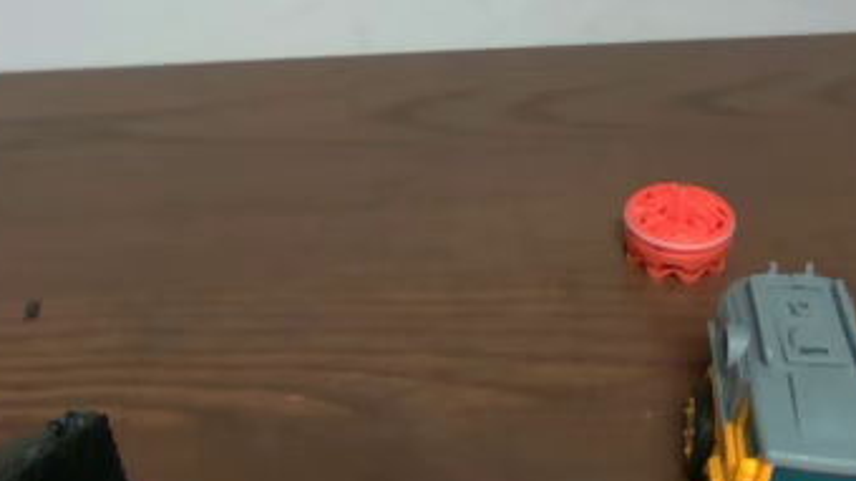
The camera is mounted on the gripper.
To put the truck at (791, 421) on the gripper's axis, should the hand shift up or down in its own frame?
Down.
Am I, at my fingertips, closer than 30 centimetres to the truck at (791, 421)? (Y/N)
Y.
